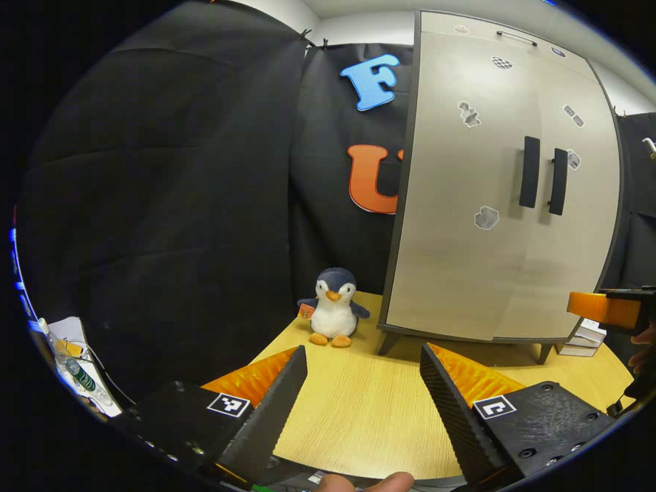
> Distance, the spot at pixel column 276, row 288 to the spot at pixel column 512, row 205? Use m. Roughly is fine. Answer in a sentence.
A straight line from the spot at pixel column 276, row 288 to the spot at pixel column 512, row 205 would be 0.91 m long.
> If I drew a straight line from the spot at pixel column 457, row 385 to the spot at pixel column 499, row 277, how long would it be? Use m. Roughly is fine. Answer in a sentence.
From the spot at pixel column 457, row 385 to the spot at pixel column 499, row 277 it is 0.37 m.
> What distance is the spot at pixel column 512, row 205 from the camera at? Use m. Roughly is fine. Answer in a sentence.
Measured from the camera, the spot at pixel column 512, row 205 is 0.30 m away.
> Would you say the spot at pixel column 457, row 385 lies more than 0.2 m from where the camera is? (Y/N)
N
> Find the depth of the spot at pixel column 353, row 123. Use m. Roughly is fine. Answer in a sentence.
The distance between the lens and the spot at pixel column 353, row 123 is 0.88 m.
